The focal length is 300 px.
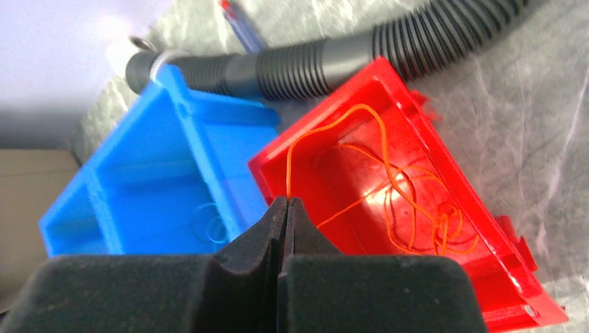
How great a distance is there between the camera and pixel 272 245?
0.085 m

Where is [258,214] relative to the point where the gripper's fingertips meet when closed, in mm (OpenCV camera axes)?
(-23, 16, 59)

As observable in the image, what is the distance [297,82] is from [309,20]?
75mm

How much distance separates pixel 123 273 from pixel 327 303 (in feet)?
0.072

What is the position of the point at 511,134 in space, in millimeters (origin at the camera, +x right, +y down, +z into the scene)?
(143, -21, 201)

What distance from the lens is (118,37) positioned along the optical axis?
15.33 inches

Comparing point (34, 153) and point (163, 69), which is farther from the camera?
point (34, 153)

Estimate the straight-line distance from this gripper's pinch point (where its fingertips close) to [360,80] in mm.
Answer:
82

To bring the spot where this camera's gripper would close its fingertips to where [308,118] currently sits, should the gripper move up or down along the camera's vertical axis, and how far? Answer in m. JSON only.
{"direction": "up", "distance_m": 0.048}

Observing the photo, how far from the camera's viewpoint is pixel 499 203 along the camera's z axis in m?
0.209

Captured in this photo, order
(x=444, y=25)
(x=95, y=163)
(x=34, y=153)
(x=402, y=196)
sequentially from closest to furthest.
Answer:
(x=444, y=25), (x=402, y=196), (x=95, y=163), (x=34, y=153)

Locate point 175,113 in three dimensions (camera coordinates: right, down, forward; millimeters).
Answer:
(-104, -43, 250)

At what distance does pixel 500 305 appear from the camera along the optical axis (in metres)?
0.178

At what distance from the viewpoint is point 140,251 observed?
27.4cm

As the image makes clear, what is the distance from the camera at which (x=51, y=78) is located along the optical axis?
1.353ft

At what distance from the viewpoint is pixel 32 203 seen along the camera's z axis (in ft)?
1.368

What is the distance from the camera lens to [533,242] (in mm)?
200

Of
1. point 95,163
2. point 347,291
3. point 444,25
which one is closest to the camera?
point 347,291

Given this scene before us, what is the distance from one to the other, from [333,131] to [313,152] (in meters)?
0.035

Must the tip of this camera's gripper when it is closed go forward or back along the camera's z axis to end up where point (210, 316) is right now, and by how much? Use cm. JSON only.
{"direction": "back", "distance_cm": 11.3}

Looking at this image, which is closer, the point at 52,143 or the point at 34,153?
the point at 34,153

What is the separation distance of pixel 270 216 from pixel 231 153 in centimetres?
12.1

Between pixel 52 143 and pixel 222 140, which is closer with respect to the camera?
pixel 222 140

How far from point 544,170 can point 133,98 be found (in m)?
0.468

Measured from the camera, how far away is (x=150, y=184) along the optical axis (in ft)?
1.022

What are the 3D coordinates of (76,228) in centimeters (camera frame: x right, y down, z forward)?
(-28.1, 8.0, 37.3)

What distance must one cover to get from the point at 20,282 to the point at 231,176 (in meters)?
0.358
